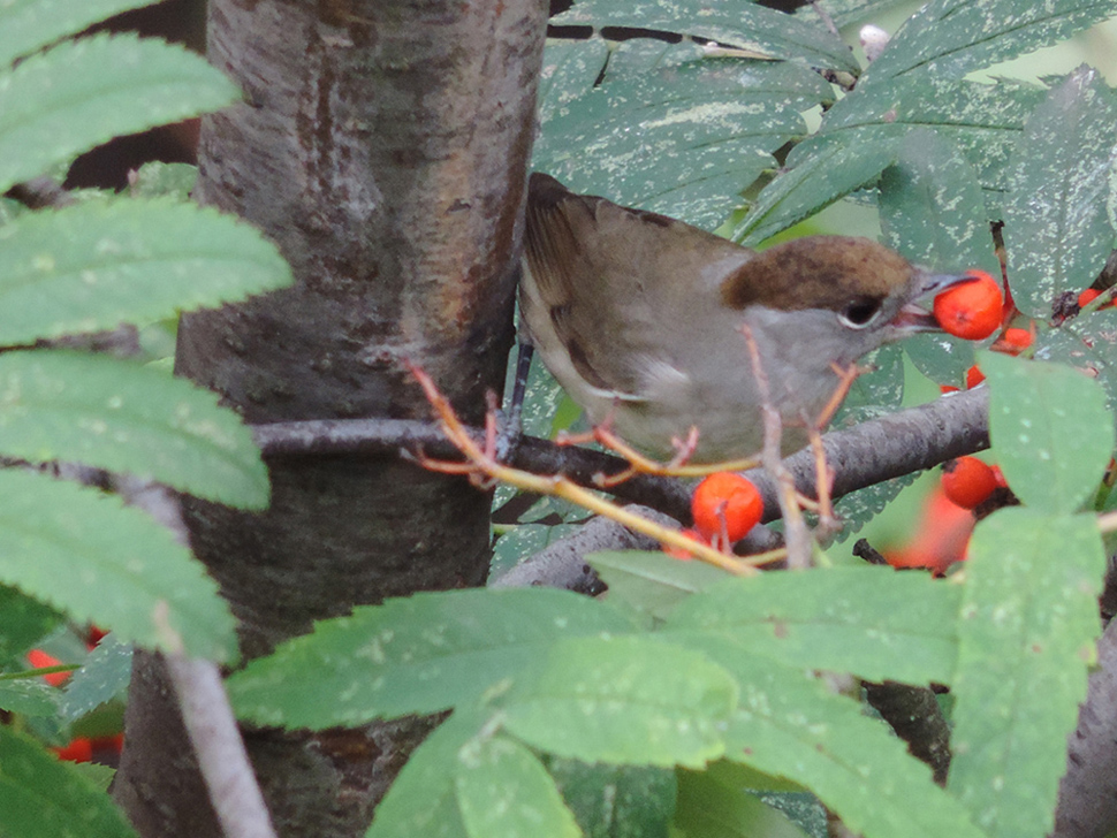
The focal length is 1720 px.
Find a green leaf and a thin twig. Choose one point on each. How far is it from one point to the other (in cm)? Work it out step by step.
Green leaf: pixel (410, 654), depth ~ 30.3 cm
Thin twig: pixel (554, 486), depth ~ 33.1 cm
Gap across the image ~ 3.8 cm
Depth gap = 33.1 - 30.3 = 2.8 cm
Total distance = sqrt(gap across the image**2 + depth gap**2) = sqrt(3.8**2 + 2.8**2) = 4.7 cm
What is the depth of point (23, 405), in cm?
29.8
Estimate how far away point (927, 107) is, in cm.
48.7
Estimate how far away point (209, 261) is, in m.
0.304
